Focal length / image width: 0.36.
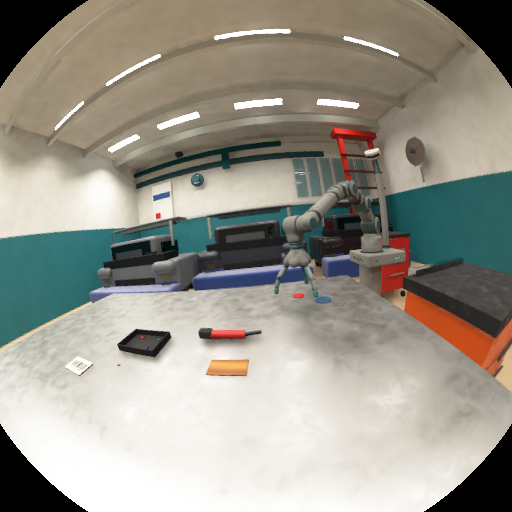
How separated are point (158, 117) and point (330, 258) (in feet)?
15.57

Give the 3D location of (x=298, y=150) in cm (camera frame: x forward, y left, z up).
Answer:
(523.6, -138.5, 343.9)

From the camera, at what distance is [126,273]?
116.56 inches

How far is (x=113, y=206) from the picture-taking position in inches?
175.36

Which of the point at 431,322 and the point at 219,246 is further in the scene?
the point at 219,246

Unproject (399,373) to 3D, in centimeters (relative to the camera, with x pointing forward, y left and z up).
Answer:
(25.2, -30.6, -25.1)

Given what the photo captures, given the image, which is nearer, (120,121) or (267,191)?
(120,121)

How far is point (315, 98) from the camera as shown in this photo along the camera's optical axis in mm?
3070

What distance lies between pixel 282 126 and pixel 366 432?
6.02 m

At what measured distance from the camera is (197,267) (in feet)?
12.14

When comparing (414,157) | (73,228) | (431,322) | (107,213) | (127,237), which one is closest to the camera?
(431,322)

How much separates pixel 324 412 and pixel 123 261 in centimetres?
380.9

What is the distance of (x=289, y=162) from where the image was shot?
209.40 inches

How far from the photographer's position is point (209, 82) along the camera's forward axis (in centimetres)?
235.3

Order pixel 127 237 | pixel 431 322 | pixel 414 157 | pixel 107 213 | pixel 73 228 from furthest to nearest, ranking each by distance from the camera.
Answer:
pixel 127 237, pixel 107 213, pixel 73 228, pixel 414 157, pixel 431 322

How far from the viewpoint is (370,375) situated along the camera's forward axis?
281mm

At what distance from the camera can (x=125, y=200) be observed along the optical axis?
5.04 m

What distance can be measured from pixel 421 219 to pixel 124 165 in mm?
9071

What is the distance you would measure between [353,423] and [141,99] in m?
4.70

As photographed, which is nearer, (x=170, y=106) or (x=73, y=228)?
(x=170, y=106)

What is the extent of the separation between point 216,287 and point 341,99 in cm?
513.1

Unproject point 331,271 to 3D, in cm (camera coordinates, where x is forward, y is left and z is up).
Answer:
(325.1, -141.3, -29.0)

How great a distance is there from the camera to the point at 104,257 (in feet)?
13.26
